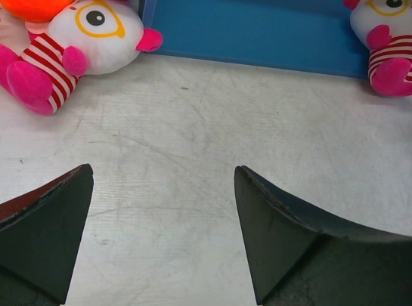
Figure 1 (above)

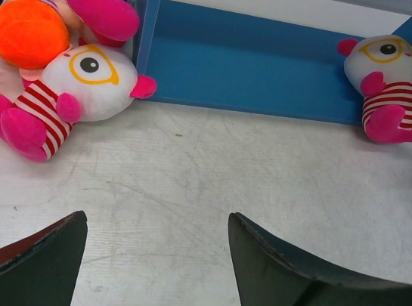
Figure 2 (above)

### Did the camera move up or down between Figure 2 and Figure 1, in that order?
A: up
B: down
B

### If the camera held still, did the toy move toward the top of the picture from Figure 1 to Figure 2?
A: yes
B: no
B

